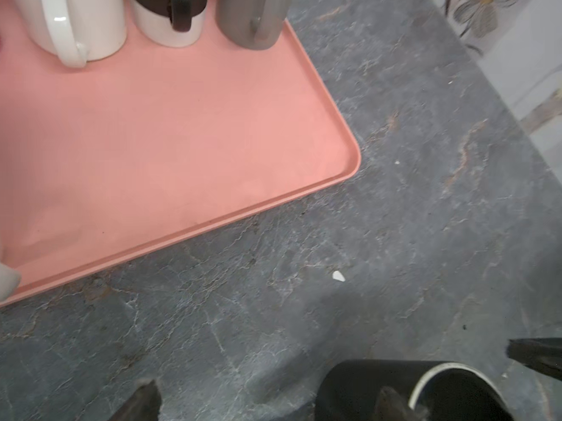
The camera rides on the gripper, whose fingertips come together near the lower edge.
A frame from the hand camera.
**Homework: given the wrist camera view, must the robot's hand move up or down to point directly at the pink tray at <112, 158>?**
Up.

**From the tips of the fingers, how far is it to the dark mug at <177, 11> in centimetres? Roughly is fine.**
26 cm.

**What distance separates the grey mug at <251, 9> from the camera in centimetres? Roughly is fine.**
28 cm.

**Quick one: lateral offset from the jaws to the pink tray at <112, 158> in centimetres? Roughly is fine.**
Left: 13 cm.

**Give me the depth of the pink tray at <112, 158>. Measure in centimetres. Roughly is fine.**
24 cm.

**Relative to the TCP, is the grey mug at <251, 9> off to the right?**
No.

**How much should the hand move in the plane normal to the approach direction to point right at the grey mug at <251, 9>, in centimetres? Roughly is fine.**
Left: 1 cm and up: 15 cm.

